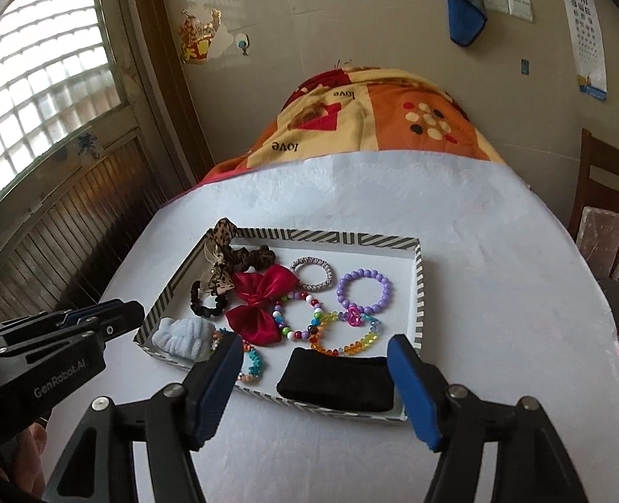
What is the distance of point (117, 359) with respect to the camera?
0.297m

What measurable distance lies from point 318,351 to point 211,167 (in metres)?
0.823

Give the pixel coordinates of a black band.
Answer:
[336, 378]

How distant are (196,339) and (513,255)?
44.8 centimetres

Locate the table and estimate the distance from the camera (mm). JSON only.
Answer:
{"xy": [478, 297], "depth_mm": 285}

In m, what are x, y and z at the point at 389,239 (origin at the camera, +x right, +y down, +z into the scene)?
(0.105, -0.016, 0.342)

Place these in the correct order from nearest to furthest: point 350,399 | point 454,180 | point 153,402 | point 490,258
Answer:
point 153,402 → point 350,399 → point 490,258 → point 454,180

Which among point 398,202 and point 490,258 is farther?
point 398,202

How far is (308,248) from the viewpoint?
1.290 feet

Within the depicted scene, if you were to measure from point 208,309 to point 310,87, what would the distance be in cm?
60.4

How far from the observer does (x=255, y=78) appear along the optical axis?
65.2 centimetres

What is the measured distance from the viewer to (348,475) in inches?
6.80

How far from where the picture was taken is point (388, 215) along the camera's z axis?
0.402 meters

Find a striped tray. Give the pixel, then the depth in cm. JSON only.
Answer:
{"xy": [419, 293], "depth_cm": 27.8}

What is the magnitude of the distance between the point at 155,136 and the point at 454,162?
2.548 ft

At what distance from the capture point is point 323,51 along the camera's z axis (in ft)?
1.868

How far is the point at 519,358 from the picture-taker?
0.213 meters

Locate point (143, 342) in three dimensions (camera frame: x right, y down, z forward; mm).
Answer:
(-222, 117, 292)

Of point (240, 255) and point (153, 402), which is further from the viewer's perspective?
point (240, 255)

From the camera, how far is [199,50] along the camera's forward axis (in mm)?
591
